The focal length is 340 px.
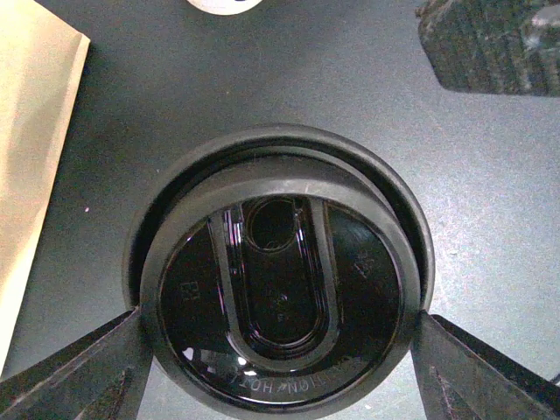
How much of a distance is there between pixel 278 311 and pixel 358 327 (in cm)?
2.1

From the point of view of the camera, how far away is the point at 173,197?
0.09 meters

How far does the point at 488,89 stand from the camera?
0.06m

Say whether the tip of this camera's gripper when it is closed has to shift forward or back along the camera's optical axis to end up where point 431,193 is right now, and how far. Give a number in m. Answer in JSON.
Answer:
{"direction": "forward", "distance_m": 0.097}

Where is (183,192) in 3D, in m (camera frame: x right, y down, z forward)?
(-0.026, -0.005, 0.090)

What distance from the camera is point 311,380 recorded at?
9.1 cm

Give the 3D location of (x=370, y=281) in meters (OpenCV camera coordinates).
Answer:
(0.023, 0.017, 0.086)

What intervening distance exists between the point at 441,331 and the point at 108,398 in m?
0.08

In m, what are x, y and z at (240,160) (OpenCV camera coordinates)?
(-0.011, -0.013, 0.090)

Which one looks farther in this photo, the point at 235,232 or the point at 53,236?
the point at 53,236

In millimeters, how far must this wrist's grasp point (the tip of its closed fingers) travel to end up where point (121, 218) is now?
140

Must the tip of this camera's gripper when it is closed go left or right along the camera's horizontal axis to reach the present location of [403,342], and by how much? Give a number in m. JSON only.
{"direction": "right", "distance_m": 0.032}

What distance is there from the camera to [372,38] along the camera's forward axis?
0.18 meters

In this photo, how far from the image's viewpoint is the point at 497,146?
0.622ft

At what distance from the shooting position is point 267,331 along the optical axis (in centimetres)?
9.0

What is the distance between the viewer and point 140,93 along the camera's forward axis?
0.617ft

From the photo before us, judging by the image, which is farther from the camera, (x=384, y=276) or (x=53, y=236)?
(x=53, y=236)

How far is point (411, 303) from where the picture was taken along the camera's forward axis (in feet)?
0.29

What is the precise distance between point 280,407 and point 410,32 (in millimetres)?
188

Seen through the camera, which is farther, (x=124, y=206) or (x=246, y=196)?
(x=124, y=206)

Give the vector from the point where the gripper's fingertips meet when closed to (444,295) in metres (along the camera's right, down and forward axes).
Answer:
(0.095, 0.016, 0.104)

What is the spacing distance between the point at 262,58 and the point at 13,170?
0.440 ft

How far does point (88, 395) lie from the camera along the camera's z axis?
2.64 inches

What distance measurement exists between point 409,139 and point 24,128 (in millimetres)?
194

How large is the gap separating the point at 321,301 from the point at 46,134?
17.1 centimetres
